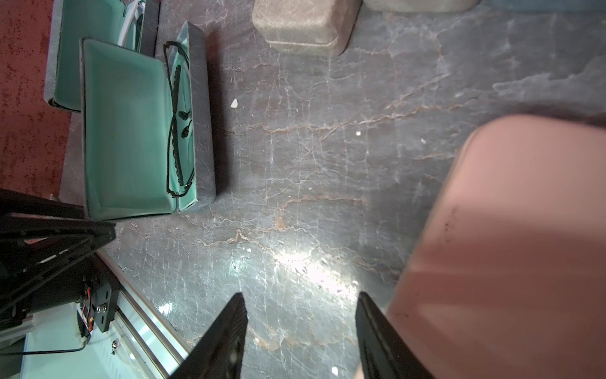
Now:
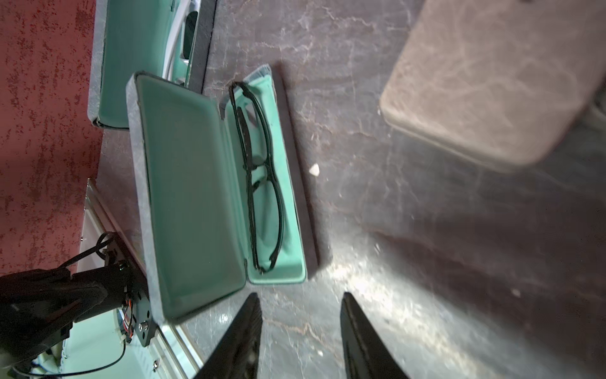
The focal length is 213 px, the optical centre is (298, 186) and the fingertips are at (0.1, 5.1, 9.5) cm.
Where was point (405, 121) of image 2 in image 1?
[266, 26]
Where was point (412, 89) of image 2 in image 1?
[266, 3]
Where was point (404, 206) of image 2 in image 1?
[291, 104]
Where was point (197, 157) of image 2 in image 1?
[138, 108]
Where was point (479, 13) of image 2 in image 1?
out of view
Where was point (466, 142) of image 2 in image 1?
[295, 23]
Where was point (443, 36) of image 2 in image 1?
out of view
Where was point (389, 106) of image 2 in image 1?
[255, 19]
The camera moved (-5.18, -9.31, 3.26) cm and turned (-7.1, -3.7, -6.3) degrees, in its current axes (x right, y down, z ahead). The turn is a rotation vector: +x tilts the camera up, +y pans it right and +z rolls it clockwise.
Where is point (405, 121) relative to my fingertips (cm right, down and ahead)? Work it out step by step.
Match in image 1: (266, 26)
Lens distortion: small, but non-square pixels can throw off triangulation
Depth by eye ≈ 10.0 cm
Right of the camera ≈ 5.0 cm
Down from the camera ≈ -2.8 cm
From the fingertips = (right, down, depth) - fingertips = (5.0, -2.8, 10.0) - (0.1, 5.1, 9.5) = (4.9, -7.9, 0.5) cm
Is that point where the fingertips would close? no
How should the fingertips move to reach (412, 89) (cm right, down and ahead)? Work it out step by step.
Match in image 1: (266, 3)
Lens distortion: small, but non-square pixels can throw off triangulation
Depth by eye ≈ 9.7 cm
Right of the camera ≈ 5.2 cm
Down from the camera ≈ -4.1 cm
From the fingertips = (right, down, depth) - fingertips = (5.2, -4.1, 9.7) - (0.1, 5.1, 9.5) = (5.1, -9.2, 0.2) cm
Is that point where the fingertips would close? no
